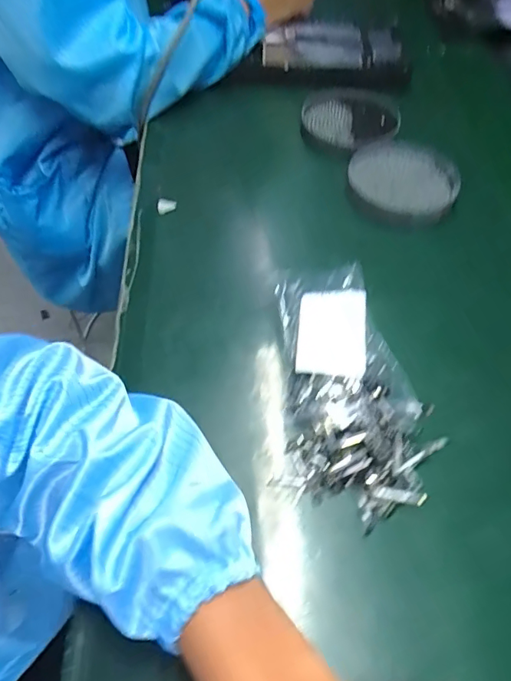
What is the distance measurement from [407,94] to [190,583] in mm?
640

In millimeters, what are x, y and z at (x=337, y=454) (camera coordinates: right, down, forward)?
(56, 79, 334)

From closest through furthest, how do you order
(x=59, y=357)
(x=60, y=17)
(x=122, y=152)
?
1. (x=59, y=357)
2. (x=60, y=17)
3. (x=122, y=152)

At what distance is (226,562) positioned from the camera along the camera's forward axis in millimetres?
239

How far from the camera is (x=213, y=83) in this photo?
2.115ft

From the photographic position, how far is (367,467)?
325 mm

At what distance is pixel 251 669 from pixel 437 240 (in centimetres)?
39.7

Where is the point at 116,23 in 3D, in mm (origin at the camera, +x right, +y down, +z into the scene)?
(-160, -365, 556)

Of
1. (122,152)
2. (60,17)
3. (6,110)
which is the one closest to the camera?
(60,17)

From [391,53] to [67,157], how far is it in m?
0.491

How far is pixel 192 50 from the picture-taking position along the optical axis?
0.596 m

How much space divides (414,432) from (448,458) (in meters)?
0.029

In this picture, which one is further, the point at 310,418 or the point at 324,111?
the point at 324,111

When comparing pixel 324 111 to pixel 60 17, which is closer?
pixel 60 17

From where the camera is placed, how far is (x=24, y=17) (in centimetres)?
55.3

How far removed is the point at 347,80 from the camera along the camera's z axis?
2.120 feet

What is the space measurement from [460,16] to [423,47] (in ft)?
0.596

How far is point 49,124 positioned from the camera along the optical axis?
0.667 metres

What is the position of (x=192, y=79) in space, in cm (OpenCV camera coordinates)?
(-8.1, -33.4, 61.8)

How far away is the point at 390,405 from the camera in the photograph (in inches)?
13.69

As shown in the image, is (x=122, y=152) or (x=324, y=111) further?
(x=122, y=152)

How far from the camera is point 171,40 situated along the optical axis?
567 millimetres

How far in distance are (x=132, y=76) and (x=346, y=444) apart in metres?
0.484
